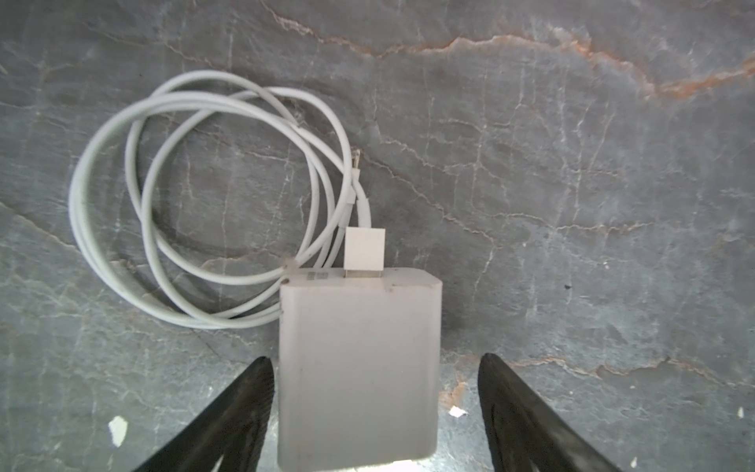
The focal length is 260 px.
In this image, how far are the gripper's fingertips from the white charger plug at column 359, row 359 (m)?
0.022 m
